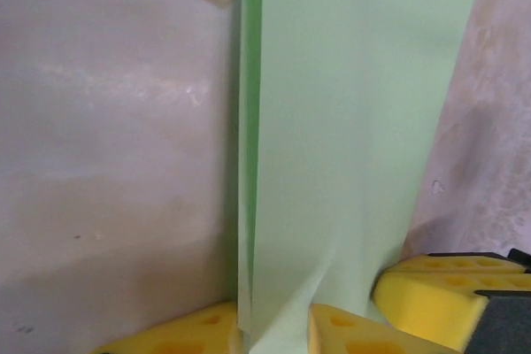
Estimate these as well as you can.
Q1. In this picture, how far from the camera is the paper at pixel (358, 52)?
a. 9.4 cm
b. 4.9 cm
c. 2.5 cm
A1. a. 9.4 cm

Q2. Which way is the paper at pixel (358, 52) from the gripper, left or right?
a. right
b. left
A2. a. right

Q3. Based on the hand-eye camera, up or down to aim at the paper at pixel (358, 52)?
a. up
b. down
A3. a. up

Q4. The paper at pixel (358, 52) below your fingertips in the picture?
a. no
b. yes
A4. a. no

